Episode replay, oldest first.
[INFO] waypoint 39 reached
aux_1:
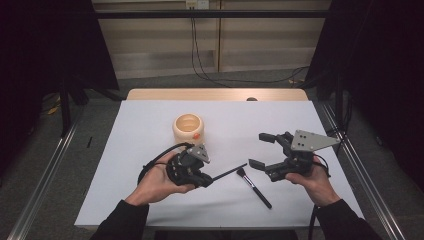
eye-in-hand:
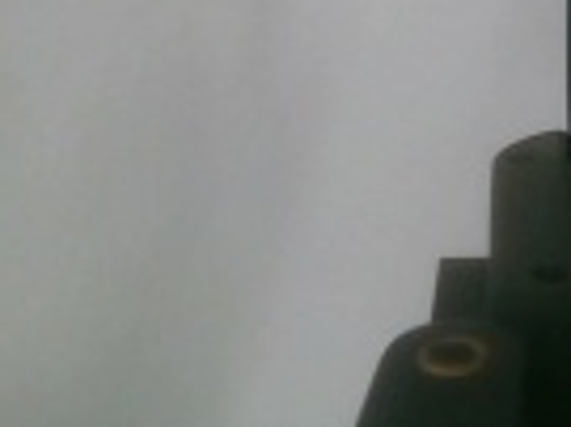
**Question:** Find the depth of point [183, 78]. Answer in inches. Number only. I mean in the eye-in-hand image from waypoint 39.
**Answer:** 8.9

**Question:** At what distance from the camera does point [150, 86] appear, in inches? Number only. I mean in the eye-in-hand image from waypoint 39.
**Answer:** 8.9

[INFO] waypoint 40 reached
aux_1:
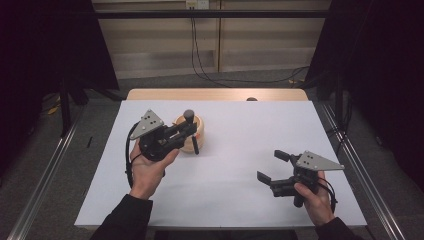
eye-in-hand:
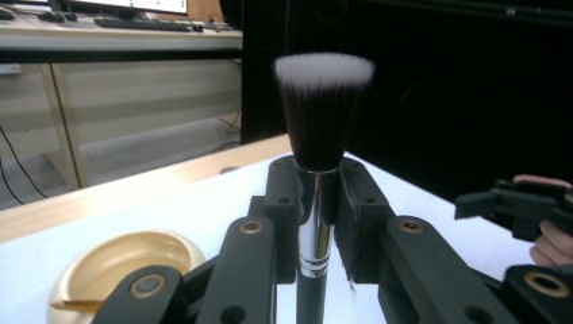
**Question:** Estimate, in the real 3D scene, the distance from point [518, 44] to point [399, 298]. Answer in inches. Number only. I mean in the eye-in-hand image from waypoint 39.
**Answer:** 2.7

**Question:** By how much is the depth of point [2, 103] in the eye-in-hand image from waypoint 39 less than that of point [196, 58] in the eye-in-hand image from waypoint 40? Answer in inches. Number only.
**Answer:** 37.3

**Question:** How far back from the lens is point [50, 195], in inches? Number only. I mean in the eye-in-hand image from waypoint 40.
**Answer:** 53.5

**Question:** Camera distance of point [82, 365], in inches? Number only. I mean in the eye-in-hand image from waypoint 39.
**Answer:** 8.4

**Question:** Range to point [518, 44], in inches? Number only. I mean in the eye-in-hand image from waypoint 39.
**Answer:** 8.6

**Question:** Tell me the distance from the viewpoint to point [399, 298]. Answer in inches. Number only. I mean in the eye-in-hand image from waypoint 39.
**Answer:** 8.1

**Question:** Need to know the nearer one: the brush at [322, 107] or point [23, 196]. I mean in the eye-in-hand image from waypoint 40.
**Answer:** brush at [322, 107]

